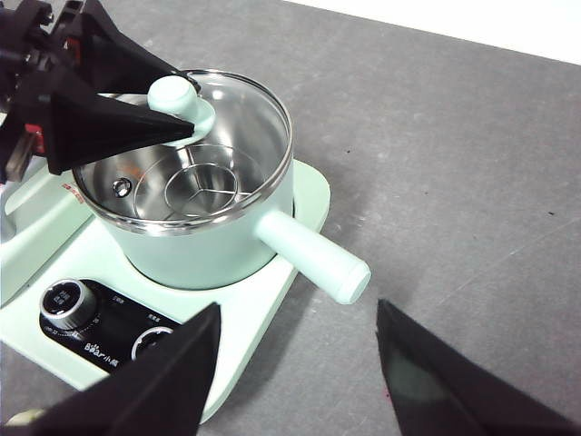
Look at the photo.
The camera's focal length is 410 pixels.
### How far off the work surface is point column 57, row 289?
roughly 7.6 cm

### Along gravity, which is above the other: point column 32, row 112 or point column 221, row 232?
point column 32, row 112

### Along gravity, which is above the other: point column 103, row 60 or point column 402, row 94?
point column 103, row 60

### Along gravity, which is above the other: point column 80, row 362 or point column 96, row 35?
point column 96, row 35

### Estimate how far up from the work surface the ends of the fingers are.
roughly 23.6 cm

